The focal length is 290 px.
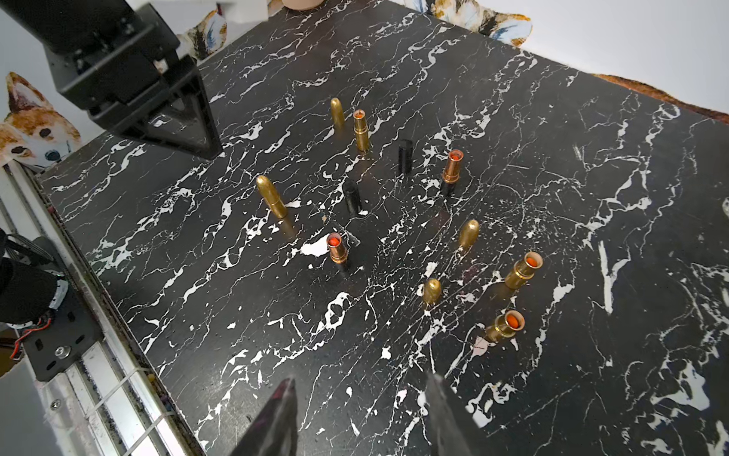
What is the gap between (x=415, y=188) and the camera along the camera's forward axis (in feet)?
1.304

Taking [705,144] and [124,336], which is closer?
[124,336]

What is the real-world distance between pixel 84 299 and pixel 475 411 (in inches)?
18.90

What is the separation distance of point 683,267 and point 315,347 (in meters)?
0.412

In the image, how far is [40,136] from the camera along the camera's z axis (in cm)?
51.2

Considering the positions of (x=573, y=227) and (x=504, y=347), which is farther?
(x=573, y=227)

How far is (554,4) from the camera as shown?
449 millimetres

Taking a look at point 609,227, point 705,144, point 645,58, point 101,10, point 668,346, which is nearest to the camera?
point 101,10

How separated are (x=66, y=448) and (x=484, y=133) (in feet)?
1.998

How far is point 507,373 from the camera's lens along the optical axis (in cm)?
29.0

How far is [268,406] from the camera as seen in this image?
77mm

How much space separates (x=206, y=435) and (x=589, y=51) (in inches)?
27.96

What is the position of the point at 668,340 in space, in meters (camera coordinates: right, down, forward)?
(0.303, 0.104, 0.289)

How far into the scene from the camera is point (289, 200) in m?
0.409

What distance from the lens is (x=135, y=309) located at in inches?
14.13

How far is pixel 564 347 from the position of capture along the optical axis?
0.295 meters

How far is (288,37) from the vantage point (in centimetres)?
58.7

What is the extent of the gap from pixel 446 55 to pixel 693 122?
36.2 cm

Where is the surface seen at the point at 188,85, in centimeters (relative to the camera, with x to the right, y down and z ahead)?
(-11.7, -8.8, 19.1)

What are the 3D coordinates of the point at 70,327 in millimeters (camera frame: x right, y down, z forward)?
(-352, 111, 344)

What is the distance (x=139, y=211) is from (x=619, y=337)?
24.44 inches

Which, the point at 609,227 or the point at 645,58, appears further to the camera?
the point at 645,58

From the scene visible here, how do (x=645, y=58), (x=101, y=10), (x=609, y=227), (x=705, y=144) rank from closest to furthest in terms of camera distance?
1. (x=101, y=10)
2. (x=609, y=227)
3. (x=705, y=144)
4. (x=645, y=58)
